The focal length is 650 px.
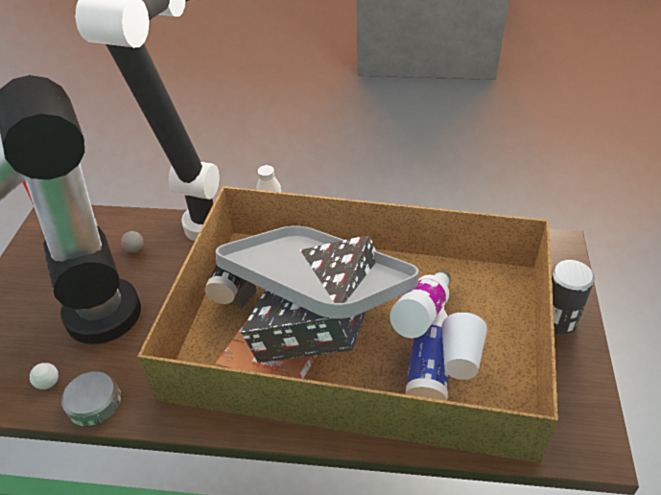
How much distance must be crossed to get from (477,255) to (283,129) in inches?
66.35

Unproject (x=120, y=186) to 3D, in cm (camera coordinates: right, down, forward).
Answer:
(-81.3, -23.6, 251.6)

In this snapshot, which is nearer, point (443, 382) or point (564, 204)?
point (443, 382)

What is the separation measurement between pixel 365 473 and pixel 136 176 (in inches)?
59.77

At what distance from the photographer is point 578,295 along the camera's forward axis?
1026mm

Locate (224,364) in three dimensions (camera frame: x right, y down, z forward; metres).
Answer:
(-0.172, 0.190, 1.057)

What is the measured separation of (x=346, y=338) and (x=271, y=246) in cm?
29.4

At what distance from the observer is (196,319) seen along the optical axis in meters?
1.153

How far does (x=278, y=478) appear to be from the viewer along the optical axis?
164.3 centimetres

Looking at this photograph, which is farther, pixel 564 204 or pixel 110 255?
pixel 564 204

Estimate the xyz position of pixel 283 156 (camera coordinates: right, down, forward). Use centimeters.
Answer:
(-18.9, -36.4, 261.1)

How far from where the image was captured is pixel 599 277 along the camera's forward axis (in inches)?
81.98

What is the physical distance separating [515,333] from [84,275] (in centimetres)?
71.7

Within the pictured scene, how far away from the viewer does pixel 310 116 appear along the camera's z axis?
2.810 meters

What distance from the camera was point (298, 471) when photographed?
1653 millimetres

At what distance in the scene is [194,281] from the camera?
1.134 metres

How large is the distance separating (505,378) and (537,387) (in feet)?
0.170

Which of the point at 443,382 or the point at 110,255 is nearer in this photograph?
the point at 443,382

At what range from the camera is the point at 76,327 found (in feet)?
3.643

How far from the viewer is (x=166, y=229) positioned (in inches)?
52.39

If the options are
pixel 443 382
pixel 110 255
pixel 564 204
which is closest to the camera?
pixel 443 382

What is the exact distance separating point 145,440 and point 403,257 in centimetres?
56.5

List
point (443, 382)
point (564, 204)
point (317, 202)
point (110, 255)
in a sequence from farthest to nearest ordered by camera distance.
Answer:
point (564, 204)
point (317, 202)
point (110, 255)
point (443, 382)
